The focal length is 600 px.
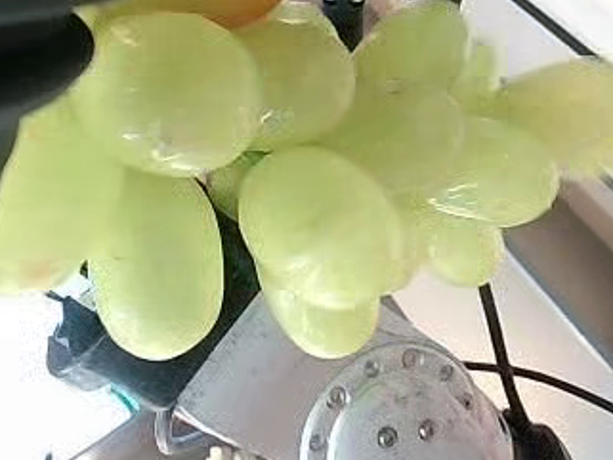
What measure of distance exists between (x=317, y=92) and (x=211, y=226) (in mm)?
36

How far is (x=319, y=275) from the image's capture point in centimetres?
11.4

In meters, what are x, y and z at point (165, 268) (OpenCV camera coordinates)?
(-0.027, 0.008, 0.117)

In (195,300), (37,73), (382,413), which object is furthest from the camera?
(382,413)

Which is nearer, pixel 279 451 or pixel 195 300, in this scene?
pixel 195 300

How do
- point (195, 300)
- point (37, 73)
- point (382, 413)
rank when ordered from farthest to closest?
point (382, 413) > point (195, 300) > point (37, 73)

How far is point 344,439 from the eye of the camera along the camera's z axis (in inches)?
7.61

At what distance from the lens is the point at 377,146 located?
12.3 centimetres

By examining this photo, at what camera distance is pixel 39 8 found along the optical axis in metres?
0.054

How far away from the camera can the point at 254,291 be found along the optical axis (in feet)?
0.561

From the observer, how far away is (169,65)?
90 mm

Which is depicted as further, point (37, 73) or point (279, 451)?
point (279, 451)

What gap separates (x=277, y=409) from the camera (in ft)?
0.632

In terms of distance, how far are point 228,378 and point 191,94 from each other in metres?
0.114

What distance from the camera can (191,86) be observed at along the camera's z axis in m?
0.089

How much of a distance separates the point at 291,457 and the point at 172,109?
147mm

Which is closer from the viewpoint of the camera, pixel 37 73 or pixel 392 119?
pixel 37 73

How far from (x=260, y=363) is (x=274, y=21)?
108 mm

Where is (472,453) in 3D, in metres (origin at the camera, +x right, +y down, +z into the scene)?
(0.055, 0.074, 0.205)

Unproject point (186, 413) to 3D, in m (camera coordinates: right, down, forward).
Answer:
(-0.036, 0.056, 0.186)

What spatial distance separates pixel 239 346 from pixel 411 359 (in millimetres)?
59

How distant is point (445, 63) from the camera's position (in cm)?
14.2

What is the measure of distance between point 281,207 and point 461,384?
0.121 meters
